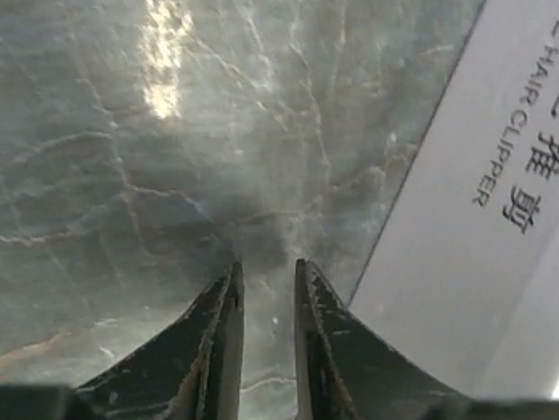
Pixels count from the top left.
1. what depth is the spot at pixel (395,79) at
Relative to the camera, the spot at pixel (395,79) sits at a depth of 0.150 metres.
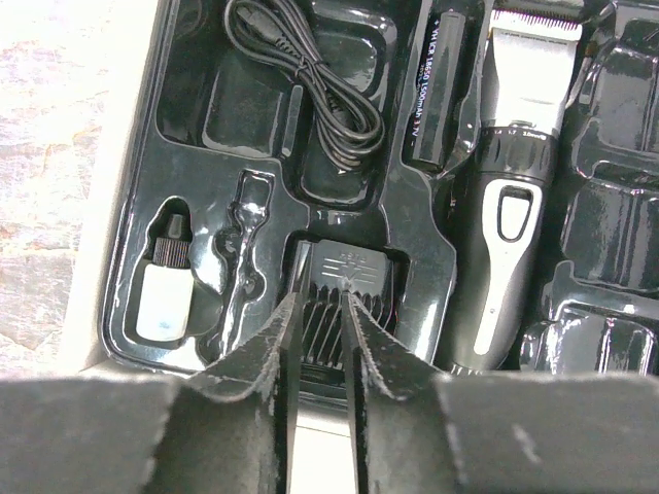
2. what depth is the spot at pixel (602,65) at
Relative to the camera, the spot at pixel (602,65) sits at a depth of 0.177 metres.
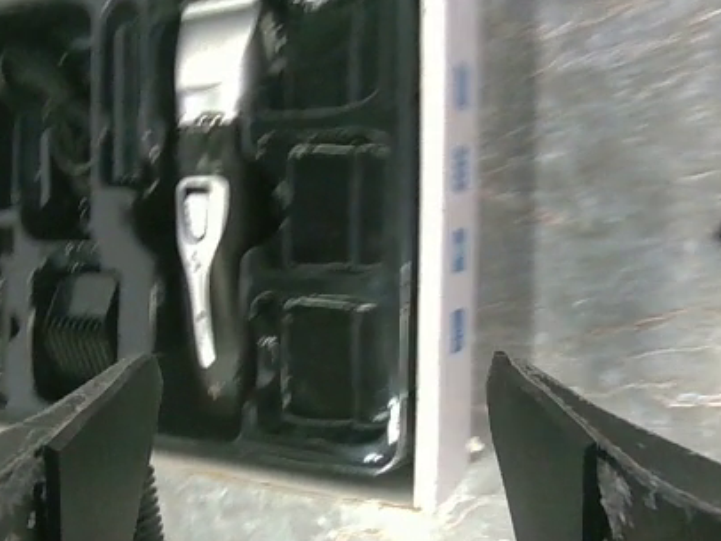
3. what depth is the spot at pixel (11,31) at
Relative to the camera, the spot at pixel (11,31) sits at a depth of 0.334 metres.
